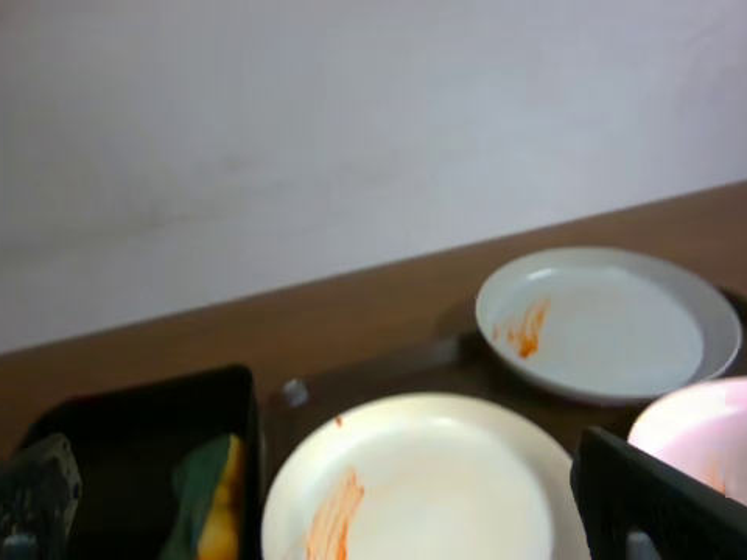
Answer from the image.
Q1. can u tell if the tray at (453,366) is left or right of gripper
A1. That's right.

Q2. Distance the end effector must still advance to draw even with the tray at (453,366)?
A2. 0.285 m or so.

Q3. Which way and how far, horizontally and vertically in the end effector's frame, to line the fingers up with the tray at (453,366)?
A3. Shift 0.107 m right and 0.183 m down.

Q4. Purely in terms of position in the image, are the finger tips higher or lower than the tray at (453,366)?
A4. The finger tips are lower in the image.

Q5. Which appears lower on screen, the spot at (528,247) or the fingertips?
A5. The fingertips are lower in the picture.

